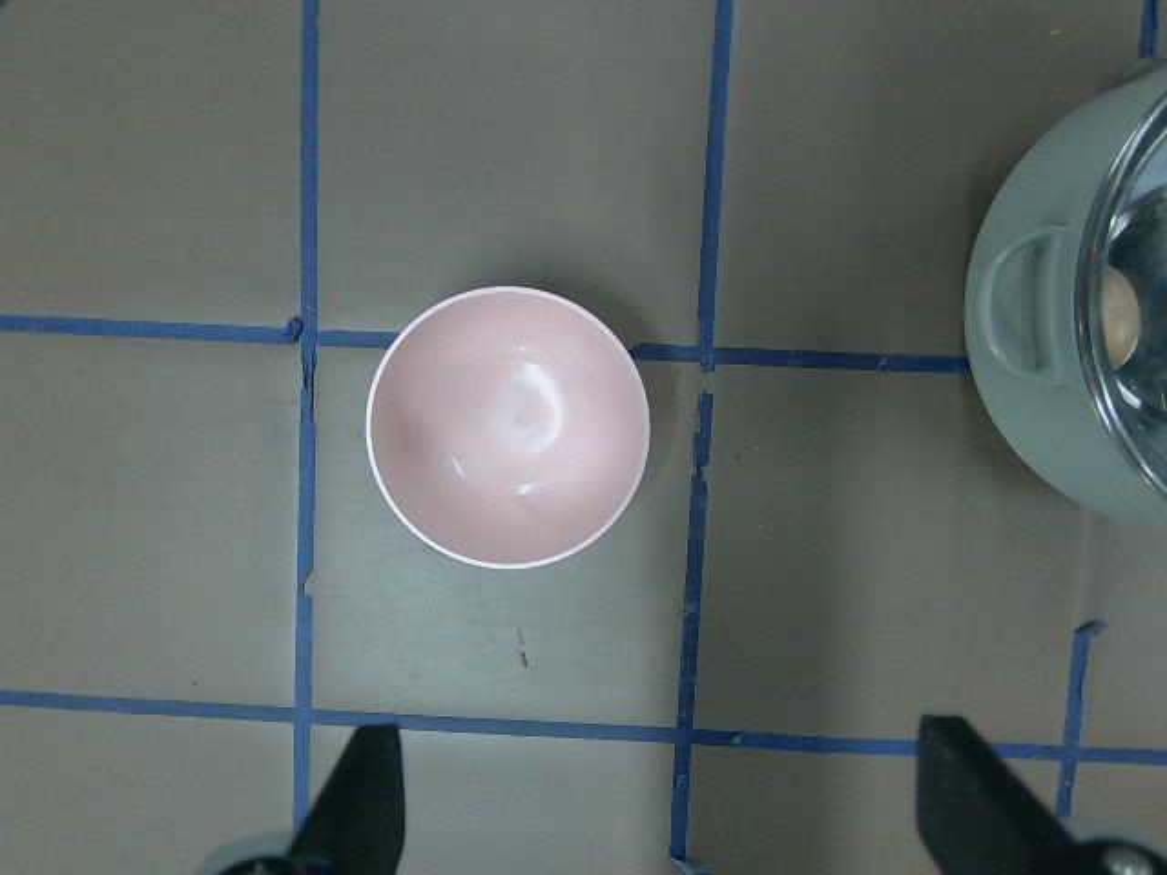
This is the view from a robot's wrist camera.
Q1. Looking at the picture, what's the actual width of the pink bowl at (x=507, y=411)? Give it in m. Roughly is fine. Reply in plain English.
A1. Width-wise, the pink bowl at (x=507, y=411) comes in at 0.15 m.

